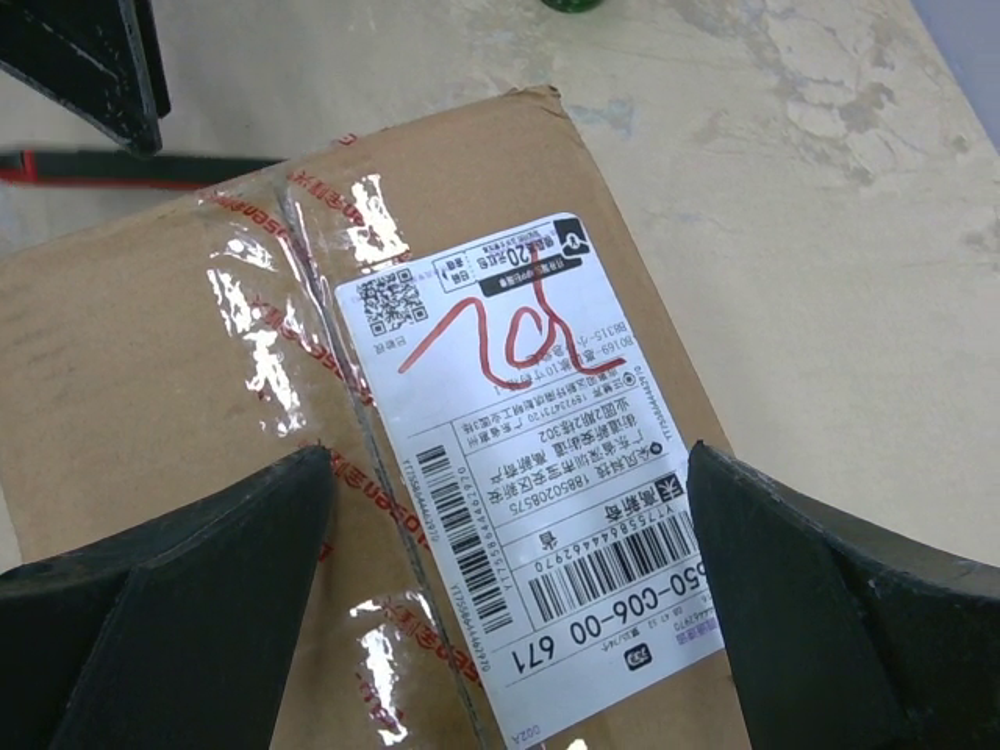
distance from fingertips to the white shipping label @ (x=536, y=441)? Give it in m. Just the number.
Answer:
0.019
